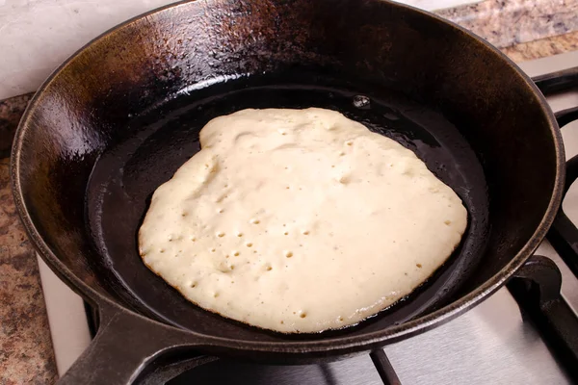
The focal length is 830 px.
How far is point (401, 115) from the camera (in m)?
0.476
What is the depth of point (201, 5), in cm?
46.8
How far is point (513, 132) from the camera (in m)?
0.433
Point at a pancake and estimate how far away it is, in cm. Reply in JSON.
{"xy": [298, 220], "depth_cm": 41.1}
